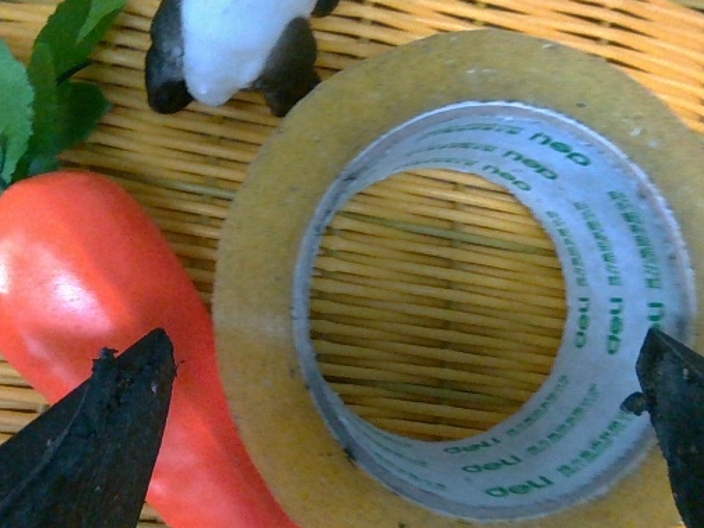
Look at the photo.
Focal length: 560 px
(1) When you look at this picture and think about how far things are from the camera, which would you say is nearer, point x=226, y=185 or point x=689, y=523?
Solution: point x=689, y=523
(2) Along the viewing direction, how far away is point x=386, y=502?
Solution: 10.4 centimeters
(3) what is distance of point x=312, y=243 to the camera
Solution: 10.5 centimeters
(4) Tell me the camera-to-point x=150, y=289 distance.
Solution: 11.5 centimeters
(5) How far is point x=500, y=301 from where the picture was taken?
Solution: 16.0 centimeters
